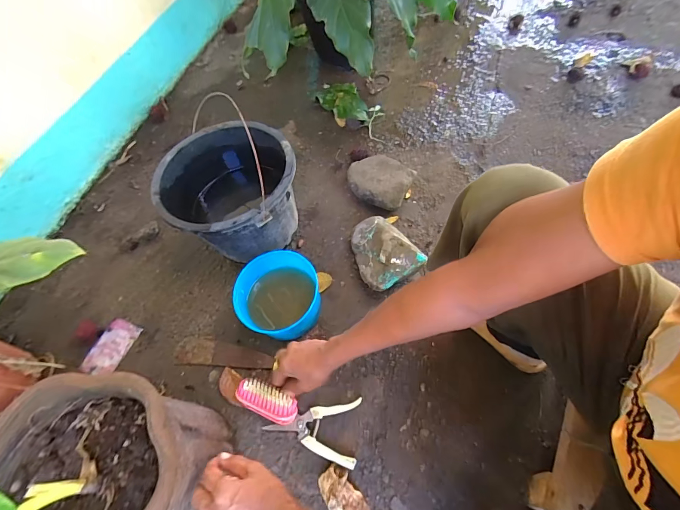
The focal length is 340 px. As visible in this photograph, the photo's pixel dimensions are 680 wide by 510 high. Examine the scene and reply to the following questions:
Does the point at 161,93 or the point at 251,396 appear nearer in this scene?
the point at 251,396

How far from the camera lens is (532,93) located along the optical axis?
3.253ft

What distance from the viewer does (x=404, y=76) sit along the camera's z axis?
1088 mm

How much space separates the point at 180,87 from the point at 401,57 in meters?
0.746

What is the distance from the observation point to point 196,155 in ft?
2.463

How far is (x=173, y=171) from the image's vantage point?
2.380 ft

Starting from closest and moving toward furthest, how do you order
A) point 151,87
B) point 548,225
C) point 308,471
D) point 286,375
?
point 548,225 < point 286,375 < point 308,471 < point 151,87

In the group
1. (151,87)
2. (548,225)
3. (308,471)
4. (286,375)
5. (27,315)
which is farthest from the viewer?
(151,87)

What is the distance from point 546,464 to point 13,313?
3.770ft

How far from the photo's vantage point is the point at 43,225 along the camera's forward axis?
0.899 m

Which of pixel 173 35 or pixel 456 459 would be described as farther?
pixel 173 35

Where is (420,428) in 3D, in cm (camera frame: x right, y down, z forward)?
(14.7, 31.2, 61.5)

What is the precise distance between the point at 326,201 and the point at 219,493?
63.9 centimetres

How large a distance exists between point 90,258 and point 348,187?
0.651 meters

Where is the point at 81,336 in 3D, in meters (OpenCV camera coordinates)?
(-0.533, 0.168, 0.751)

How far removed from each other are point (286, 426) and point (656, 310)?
58.2 centimetres

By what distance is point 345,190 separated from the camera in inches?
35.36

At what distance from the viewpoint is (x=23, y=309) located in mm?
832

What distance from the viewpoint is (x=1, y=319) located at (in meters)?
0.829

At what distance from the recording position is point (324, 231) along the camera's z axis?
84.2 centimetres

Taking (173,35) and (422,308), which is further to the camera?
(173,35)

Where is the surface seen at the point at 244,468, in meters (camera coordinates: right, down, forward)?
(-0.119, 0.270, 0.447)

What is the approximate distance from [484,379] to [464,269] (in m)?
0.422
